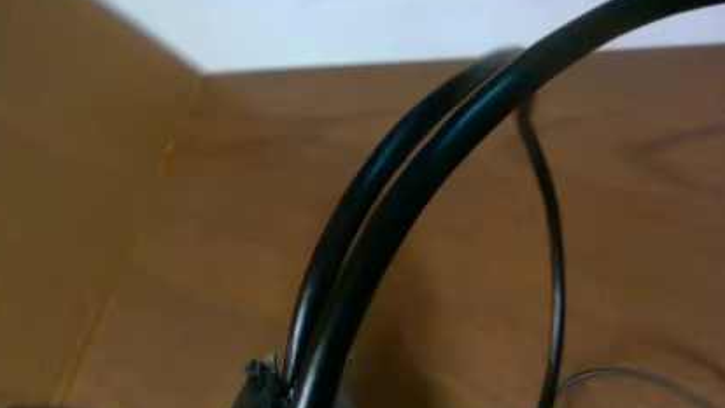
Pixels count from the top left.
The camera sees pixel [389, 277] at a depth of 62.7 centimeters.
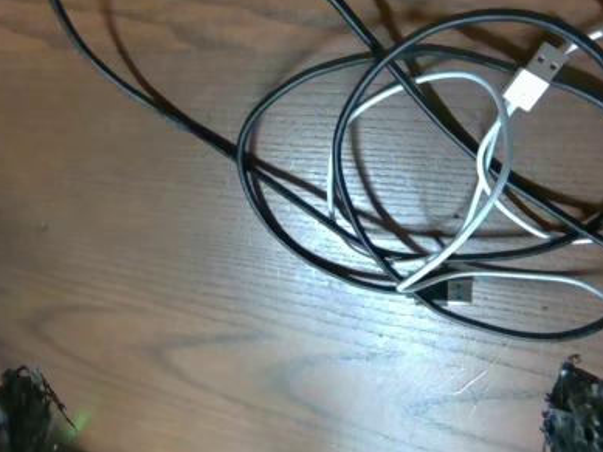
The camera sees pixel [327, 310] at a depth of 31.1 centimeters.
